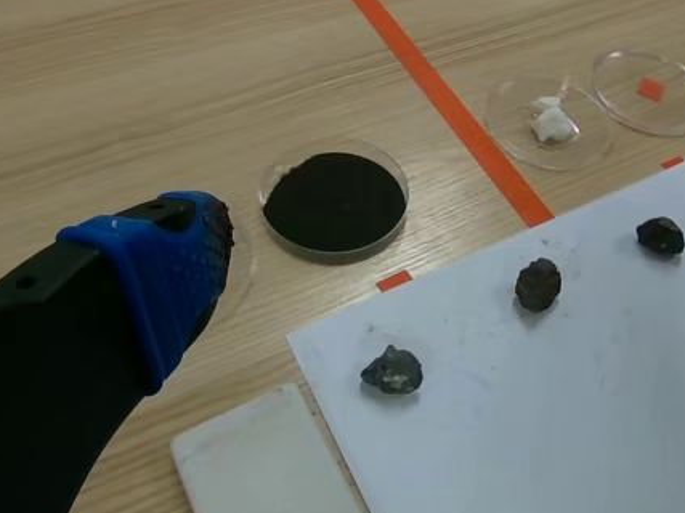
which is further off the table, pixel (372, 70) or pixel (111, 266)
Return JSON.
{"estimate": "pixel (111, 266)"}
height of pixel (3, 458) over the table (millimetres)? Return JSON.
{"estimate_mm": 231}
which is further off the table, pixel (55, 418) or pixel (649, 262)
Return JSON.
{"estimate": "pixel (55, 418)"}
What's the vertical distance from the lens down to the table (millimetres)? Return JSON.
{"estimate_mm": 302}
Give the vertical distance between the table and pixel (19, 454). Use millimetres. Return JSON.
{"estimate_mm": 229}
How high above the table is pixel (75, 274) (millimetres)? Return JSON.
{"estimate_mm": 234}
